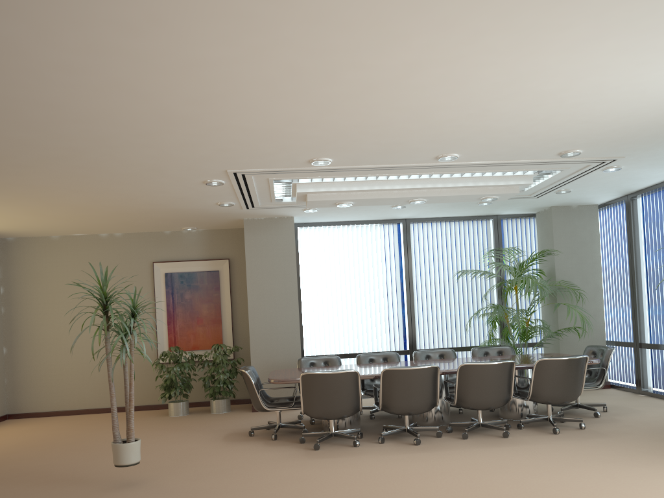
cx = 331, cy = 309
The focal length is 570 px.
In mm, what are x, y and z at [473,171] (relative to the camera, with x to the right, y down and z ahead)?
(1659, -1620, 6696)

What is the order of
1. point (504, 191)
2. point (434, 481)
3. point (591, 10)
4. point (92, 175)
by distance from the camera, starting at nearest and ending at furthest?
point (591, 10) < point (434, 481) < point (92, 175) < point (504, 191)

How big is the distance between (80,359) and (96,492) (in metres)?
5.19

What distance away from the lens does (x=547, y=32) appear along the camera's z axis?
3.38 meters

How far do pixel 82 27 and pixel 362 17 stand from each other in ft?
4.90

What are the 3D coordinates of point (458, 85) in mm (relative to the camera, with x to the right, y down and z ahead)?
(908, -1608, 4095)

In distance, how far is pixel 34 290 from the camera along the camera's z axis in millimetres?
9630

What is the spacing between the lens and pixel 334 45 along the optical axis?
134 inches

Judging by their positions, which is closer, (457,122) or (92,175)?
(457,122)

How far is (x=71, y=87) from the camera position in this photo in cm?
378

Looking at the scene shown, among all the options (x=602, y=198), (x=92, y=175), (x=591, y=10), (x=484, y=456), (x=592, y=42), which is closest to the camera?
(x=591, y=10)

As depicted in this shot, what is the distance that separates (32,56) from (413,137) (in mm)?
3166

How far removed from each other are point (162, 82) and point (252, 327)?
5.50 meters

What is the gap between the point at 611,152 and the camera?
20.2ft

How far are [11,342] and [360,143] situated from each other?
290 inches

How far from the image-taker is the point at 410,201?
728cm

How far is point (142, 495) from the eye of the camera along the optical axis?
16.0 feet

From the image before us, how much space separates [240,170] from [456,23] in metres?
3.32

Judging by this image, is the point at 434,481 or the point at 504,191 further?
the point at 504,191

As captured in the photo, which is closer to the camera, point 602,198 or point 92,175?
point 92,175

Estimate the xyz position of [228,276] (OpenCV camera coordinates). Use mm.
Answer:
(-1777, -572, 9824)

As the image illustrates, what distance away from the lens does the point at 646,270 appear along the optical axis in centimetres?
859

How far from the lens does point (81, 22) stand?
2985 mm
